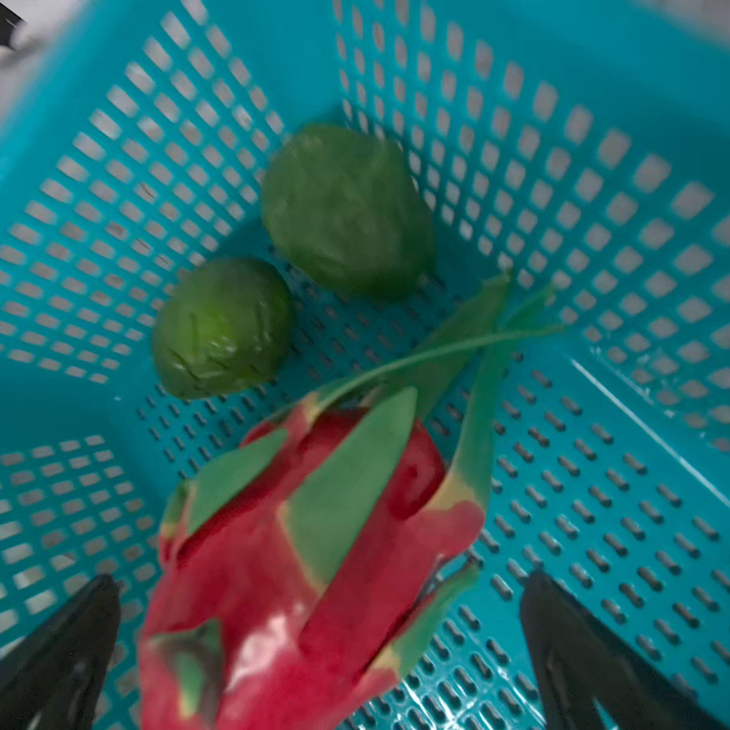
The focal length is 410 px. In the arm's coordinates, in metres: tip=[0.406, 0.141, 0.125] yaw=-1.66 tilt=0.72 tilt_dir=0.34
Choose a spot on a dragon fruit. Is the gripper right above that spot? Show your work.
Dragon fruit: pixel (288, 517)
Where the gripper would land: (325, 585)
Offset right in the image ≈ -0.010 m
Offset up in the image ≈ 0.014 m
Image right, in the arm's axes = (cos(yaw), sin(yaw)) = (cos(-1.66), sin(-1.66)) = (-0.089, -0.996)
Image up, in the arm's axes = (-sin(yaw), cos(yaw)) = (0.996, -0.089)
Move = offset right × image right + offset up × image up = -0.010 × (-0.089, -0.996) + 0.014 × (0.996, -0.089) = (0.015, 0.009) m
Goal = tip + move = (0.406, 0.141) + (0.015, 0.009) = (0.421, 0.150) m
Distance to move = √(0.015² + 0.009²) = 0.017 m
Lined up (within 0.02 m)? 0.017 < 0.02, so yes
